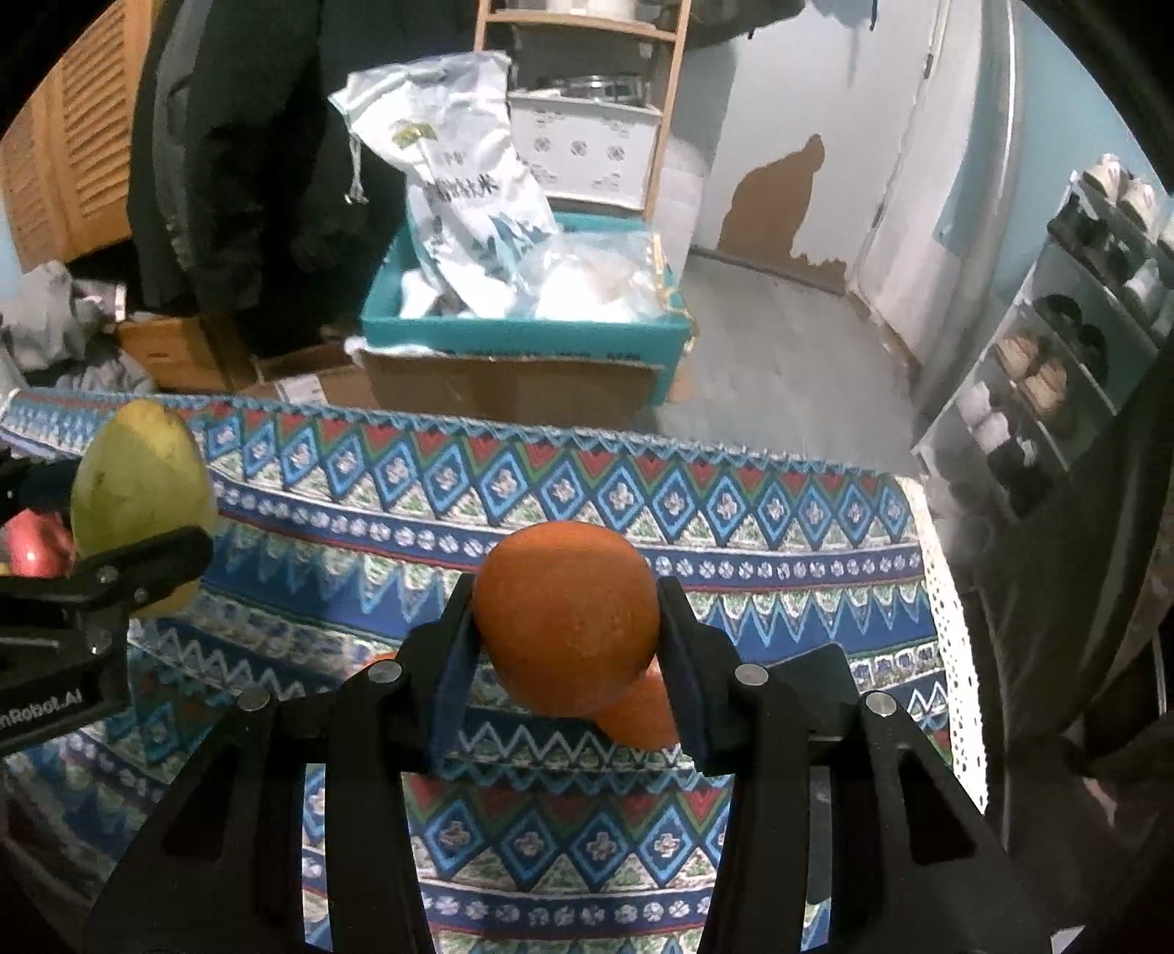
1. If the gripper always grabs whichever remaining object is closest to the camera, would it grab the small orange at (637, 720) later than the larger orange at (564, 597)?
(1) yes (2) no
1
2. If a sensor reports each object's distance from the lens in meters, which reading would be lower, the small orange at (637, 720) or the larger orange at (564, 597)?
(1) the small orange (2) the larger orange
2
